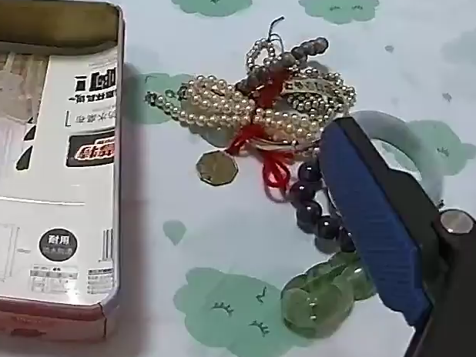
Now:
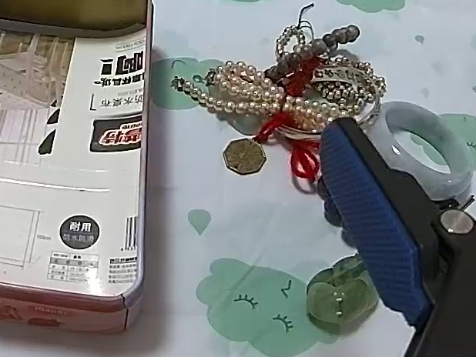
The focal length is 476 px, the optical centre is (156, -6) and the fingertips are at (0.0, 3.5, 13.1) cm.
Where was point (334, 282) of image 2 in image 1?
[308, 288]
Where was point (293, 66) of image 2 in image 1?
[263, 79]
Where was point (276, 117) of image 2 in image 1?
[247, 129]
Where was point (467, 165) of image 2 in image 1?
[439, 170]
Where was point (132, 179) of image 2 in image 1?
[108, 193]
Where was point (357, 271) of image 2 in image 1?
[330, 277]
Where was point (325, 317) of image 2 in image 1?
[300, 321]
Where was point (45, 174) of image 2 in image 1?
[23, 189]
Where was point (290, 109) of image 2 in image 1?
[261, 121]
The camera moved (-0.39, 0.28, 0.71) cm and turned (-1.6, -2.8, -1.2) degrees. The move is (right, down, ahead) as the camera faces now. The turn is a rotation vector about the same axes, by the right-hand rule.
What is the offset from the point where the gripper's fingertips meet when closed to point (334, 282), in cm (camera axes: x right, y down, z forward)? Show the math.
In image 1: (308, 288)
Lens distortion: too large to triangulate
Estimated depth ≈ 16.7 cm
Right of the camera ≈ 7.7 cm
Down from the camera ≈ 12.5 cm
From the fingertips = (right, down, depth) - fingertips = (7.7, 12.5, 16.7) - (0.0, 3.5, 13.1) = (7.7, 9.0, 3.6) cm
Between the fingers? no
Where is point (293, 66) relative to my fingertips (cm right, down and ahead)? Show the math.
In image 1: (263, 79)
Lens distortion: small
Without the rotation = (263, 79) rotated by (1.6, 2.8, 1.2) degrees = (285, 69)
Disparity in x = 285 - 293 = -8 px, too small to triangulate
Estimated depth ≈ 27.8 cm
Right of the camera ≈ 8.3 cm
Down from the camera ≈ 4.4 cm
From the fingertips = (right, down, depth) - fingertips = (8.3, 4.4, 27.8) - (0.0, 3.5, 13.1) = (8.3, 0.9, 14.7) cm
Between the fingers? no
